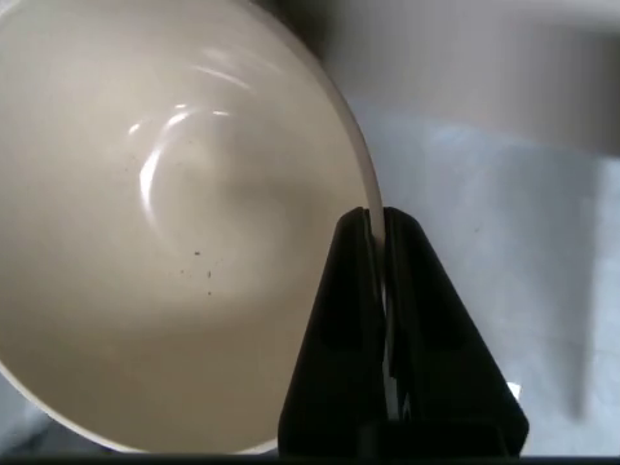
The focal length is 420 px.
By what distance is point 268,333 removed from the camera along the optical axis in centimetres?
18.4

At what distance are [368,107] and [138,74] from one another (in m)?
0.362

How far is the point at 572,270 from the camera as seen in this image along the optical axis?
0.551 m

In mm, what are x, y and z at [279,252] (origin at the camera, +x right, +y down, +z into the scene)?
(-13, 9, 186)

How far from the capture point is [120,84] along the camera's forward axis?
0.582 ft

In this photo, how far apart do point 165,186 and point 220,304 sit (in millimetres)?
58

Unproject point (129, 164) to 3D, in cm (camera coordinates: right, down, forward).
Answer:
(-7.9, -3.0, 19.3)

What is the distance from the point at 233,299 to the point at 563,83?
432 mm

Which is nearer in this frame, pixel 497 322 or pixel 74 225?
pixel 74 225

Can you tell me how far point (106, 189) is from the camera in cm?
19.4

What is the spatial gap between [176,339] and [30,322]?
0.056 metres

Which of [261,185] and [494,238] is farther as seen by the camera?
[494,238]

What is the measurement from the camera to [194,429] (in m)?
0.168

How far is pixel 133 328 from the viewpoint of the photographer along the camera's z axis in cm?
19.2

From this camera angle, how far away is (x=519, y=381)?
0.590 m

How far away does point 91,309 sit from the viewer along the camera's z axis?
7.49 inches

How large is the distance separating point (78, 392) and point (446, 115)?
42.9cm

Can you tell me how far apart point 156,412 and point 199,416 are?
1.8 centimetres

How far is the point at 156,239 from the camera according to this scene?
0.198 m

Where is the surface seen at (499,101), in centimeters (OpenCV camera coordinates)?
(21.0, -14.5, 44.9)
